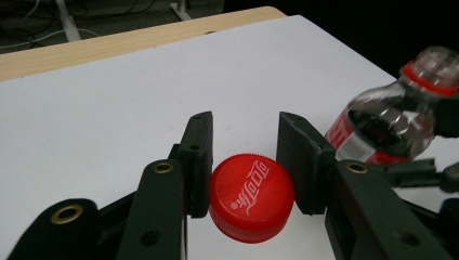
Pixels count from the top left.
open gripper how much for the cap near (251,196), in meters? 0.031 m
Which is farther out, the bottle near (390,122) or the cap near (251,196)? the bottle
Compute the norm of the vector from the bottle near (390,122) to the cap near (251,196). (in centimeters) 14.0 cm
